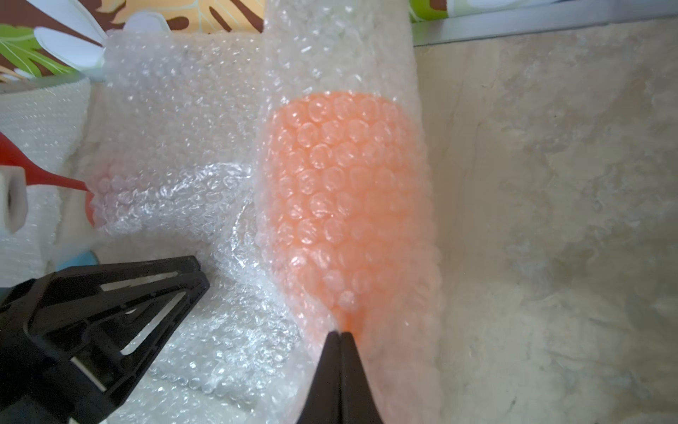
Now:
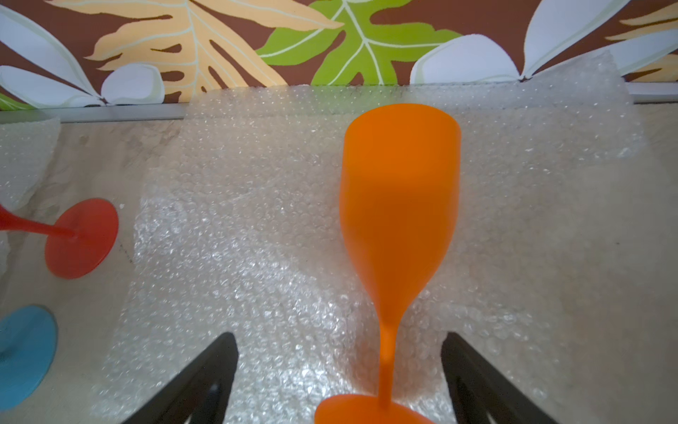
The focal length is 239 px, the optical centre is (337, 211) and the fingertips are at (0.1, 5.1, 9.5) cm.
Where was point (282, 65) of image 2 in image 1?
out of view
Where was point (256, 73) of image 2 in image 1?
[256, 7]
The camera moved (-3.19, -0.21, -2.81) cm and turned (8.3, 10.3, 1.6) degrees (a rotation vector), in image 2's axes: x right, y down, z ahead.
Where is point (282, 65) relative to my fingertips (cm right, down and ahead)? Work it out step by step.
In image 1: out of view, so can't triangulate
Depth by eye ≈ 24.7 cm
Right of the camera ≈ -5.7 cm
Down from the camera ≈ -14.1 cm
Offset = (right, down, depth) - fingertips = (-5.7, -14.1, 24.7) - (0.1, 5.1, 9.5) = (-5.8, -19.2, 15.2) cm
Would the fingertips close on that exact spot? no
